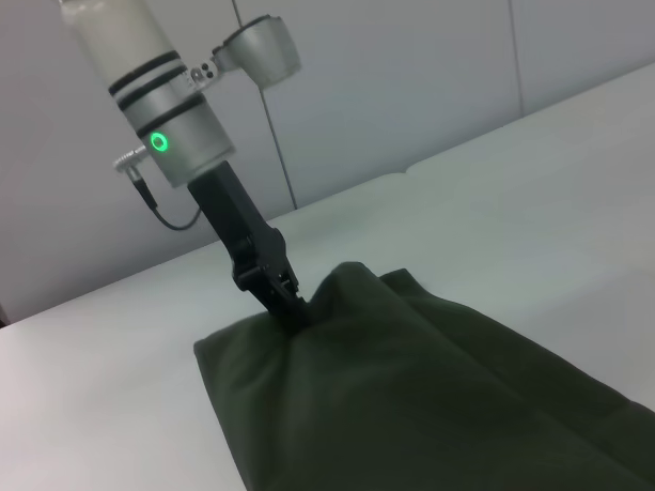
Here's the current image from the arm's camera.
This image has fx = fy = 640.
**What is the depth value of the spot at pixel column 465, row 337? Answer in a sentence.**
The distance from the camera to the spot at pixel column 465, row 337 is 51.7 centimetres.

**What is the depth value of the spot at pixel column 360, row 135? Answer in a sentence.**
The distance from the camera to the spot at pixel column 360, row 135 is 90.6 centimetres.

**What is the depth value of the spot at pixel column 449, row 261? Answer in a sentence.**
The distance from the camera to the spot at pixel column 449, row 261 is 64.5 centimetres.

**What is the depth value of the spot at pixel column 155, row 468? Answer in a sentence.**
The distance from the camera to the spot at pixel column 155, row 468 is 48.2 centimetres.

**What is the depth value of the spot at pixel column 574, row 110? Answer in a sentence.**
The distance from the camera to the spot at pixel column 574, row 110 is 94.6 centimetres.

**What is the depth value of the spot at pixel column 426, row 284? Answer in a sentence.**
The distance from the camera to the spot at pixel column 426, row 284 is 61.7 centimetres.

